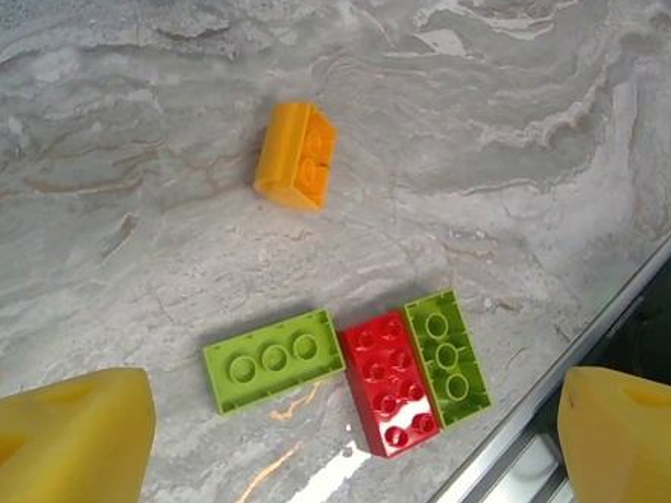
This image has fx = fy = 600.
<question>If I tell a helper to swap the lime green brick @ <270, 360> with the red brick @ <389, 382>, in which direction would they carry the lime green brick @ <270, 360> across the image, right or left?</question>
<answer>right</answer>
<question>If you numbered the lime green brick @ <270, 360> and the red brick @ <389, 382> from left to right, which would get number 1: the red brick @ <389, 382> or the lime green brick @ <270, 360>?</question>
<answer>the lime green brick</answer>
